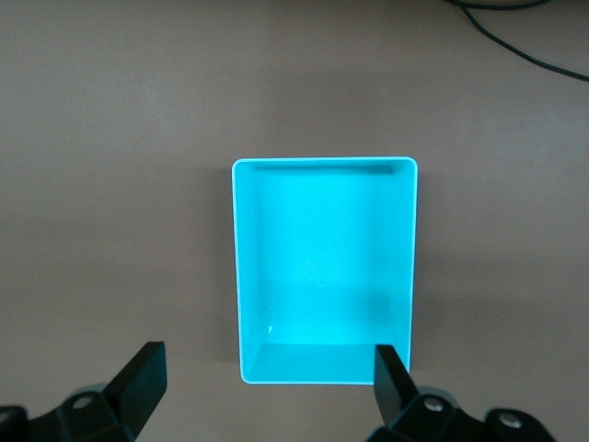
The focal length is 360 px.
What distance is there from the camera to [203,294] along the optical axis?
59.8 cm

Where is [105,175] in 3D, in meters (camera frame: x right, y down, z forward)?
(-0.312, -0.077, 0.577)

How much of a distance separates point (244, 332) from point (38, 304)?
0.39 meters

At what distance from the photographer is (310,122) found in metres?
0.55

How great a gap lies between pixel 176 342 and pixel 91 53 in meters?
0.49

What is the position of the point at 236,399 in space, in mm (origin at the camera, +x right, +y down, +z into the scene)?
(-107, 311, 624)

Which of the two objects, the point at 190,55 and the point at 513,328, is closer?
the point at 190,55

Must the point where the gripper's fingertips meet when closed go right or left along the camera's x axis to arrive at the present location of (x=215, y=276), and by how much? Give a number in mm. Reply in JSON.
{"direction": "left", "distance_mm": 124}

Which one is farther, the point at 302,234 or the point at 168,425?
the point at 168,425

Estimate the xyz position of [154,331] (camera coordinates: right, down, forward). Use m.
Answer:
(-0.246, 0.188, 0.612)

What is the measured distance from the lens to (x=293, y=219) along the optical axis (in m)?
0.57

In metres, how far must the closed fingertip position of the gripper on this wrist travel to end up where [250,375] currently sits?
0.39

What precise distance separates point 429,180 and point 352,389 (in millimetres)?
373

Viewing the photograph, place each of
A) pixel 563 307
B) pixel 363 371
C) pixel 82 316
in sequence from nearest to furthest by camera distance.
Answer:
pixel 363 371
pixel 563 307
pixel 82 316

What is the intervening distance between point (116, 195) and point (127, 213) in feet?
0.11

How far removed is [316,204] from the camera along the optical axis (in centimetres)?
56.5

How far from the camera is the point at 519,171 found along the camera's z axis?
546mm

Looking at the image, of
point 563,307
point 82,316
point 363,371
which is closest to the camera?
point 363,371

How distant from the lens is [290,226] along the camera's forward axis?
1.877 ft

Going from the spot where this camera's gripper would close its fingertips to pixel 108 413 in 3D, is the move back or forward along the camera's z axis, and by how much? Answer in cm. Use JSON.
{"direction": "back", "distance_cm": 5.9}

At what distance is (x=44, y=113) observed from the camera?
567 millimetres

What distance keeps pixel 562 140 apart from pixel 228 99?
514 millimetres

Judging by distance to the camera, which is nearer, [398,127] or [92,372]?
[398,127]

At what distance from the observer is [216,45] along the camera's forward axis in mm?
540

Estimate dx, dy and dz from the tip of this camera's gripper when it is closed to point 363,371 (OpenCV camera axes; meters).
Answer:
(0.108, 0.158, 0.354)

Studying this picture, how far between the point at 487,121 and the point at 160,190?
0.52 m

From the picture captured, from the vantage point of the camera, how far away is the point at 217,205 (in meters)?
0.57
